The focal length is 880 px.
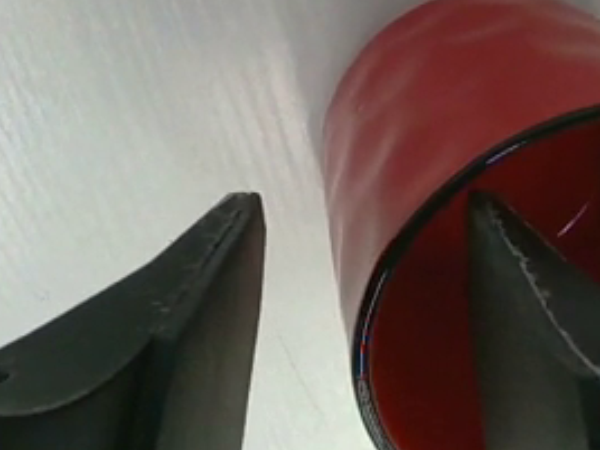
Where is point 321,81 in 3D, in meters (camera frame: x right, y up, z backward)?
(0.005, 0.036, -0.214)

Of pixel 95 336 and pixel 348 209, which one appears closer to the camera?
pixel 95 336

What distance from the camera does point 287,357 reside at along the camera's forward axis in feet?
0.84

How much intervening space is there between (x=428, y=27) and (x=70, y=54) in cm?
8.4

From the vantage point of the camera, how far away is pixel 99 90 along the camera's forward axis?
0.21m

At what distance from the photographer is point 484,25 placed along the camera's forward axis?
0.18 meters

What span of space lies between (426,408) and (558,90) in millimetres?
69

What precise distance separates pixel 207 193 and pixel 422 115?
81mm

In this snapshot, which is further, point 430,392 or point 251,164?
point 251,164

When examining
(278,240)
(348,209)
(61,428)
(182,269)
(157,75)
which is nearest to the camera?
(61,428)

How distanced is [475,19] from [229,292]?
94 mm

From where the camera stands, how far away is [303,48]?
20.9 centimetres

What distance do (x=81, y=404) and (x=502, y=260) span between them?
0.06m

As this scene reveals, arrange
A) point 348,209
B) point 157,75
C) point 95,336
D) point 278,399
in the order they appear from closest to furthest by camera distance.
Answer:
point 95,336 → point 348,209 → point 157,75 → point 278,399

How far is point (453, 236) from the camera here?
22.6cm

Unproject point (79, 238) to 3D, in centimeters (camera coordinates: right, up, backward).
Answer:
(-5.6, -0.3, -23.0)

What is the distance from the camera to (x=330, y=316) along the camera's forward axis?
24.9 cm

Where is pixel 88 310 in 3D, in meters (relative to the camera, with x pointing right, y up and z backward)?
(-0.023, -0.009, -0.098)

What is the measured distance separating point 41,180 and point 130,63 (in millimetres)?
38

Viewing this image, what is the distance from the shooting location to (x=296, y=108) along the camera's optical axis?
21.7 centimetres

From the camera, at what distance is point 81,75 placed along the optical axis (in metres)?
0.21

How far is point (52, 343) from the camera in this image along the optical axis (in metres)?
0.09
